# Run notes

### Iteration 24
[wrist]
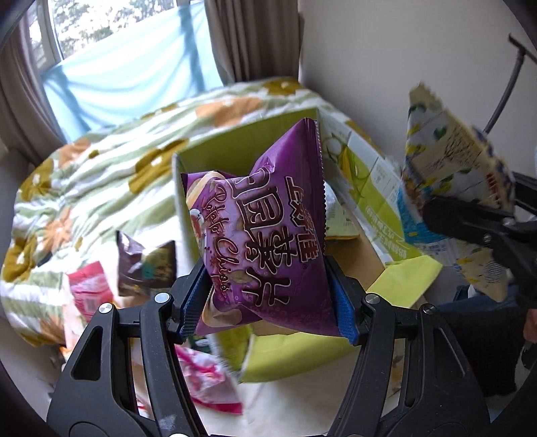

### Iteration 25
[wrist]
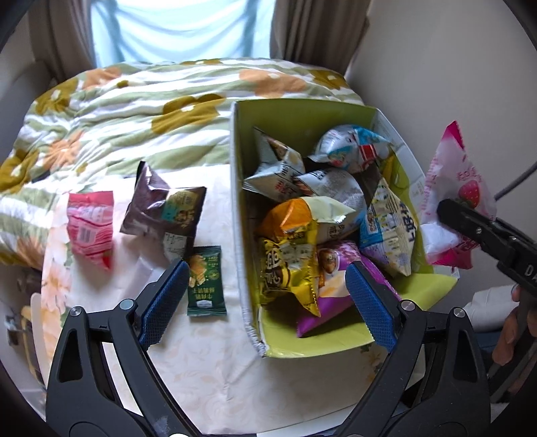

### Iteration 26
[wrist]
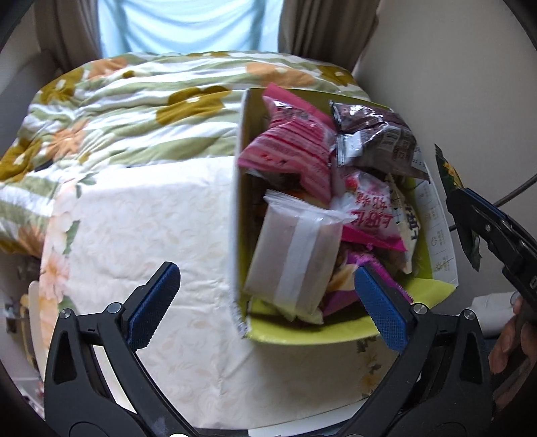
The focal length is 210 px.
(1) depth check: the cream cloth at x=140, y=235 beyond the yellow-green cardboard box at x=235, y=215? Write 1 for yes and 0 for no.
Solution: 1
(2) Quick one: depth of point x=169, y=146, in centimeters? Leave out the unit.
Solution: 56.1
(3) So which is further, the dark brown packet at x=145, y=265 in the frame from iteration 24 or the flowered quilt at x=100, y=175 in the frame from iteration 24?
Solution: flowered quilt
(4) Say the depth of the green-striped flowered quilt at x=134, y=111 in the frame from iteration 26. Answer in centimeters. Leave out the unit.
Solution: 63.8
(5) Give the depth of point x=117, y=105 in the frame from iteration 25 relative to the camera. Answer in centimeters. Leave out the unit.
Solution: 64.6
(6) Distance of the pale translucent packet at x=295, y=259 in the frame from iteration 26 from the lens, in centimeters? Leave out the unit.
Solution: 15.7
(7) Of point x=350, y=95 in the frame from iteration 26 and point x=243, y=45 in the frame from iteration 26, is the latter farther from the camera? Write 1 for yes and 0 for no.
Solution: 1
